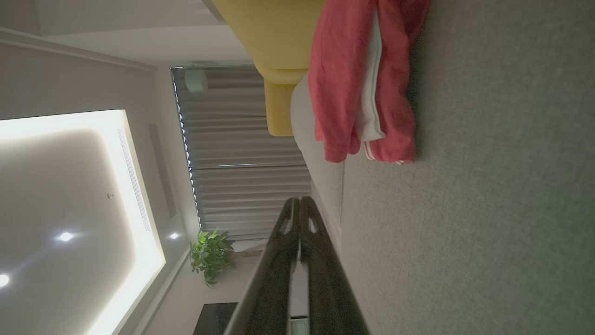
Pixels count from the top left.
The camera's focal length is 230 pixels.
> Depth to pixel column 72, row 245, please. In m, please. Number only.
2.087
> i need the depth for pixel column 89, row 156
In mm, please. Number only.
2305
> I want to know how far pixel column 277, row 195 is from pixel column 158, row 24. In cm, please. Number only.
298.0
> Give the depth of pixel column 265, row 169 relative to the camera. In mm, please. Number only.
3955
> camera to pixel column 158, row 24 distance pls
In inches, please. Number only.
59.8
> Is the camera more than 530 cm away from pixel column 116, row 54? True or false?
false
